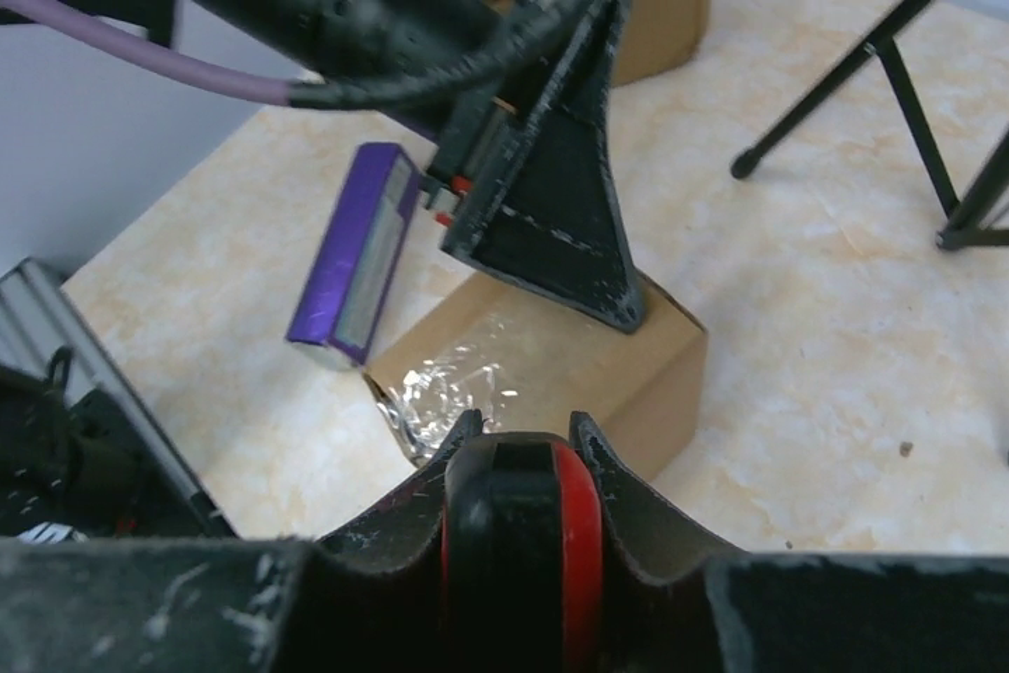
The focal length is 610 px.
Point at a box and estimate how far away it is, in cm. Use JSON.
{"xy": [506, 356], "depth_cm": 25.0}
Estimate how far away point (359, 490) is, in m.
0.439
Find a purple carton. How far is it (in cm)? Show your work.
Location: (341, 304)
Edge pixels: (322, 240), (394, 267)
Apparent size = √((394 - 322)² + (267 - 240)²) = 77 px
Actual size ≈ 5.9 cm
Distance from the camera = focal length · actual size / apparent size = 610 · 5.9 / 77 = 46.7 cm
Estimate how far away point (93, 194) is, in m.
0.626
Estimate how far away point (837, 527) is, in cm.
36.5
